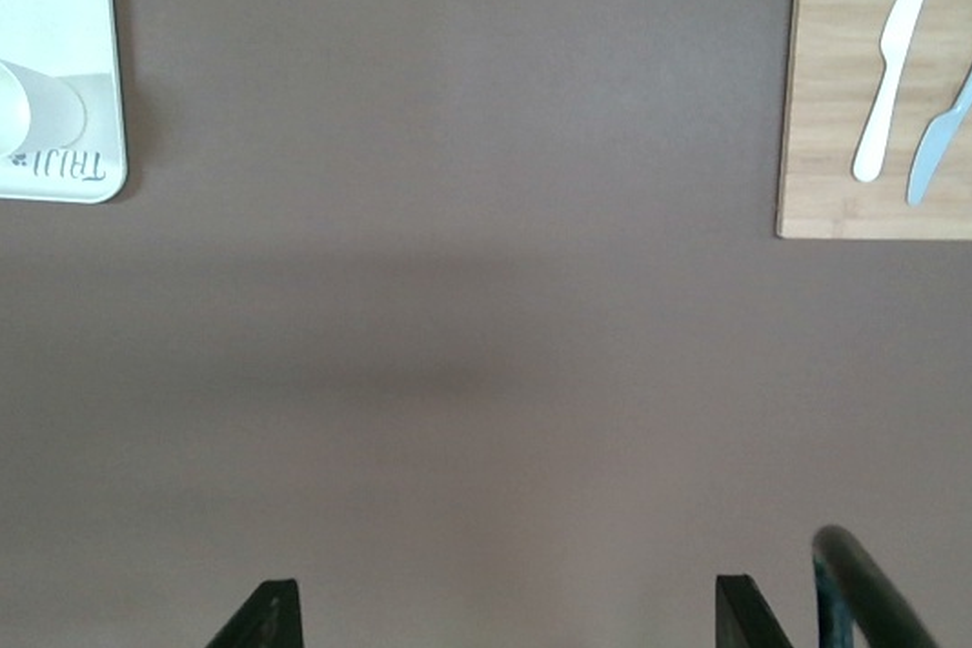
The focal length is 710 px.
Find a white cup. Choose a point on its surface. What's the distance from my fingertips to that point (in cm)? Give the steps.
Where the fingertips would meet: at (507, 587), depth ≈ 16.4 cm
White cup: at (22, 110), depth ≈ 54.5 cm
Forward = object depth − fingertip depth = 54.5 − 16.4 = 38.1 cm
Right of the fingertips ≈ -40.4 cm
Down from the fingertips ≈ -23.2 cm
Straight-line distance = √(forward² + right² + down²) = √(38.1² + (-40.4)² + (-23.2)²) = 60.2 cm
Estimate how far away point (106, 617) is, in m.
0.713
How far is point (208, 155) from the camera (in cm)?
60.3
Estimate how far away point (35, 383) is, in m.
0.652
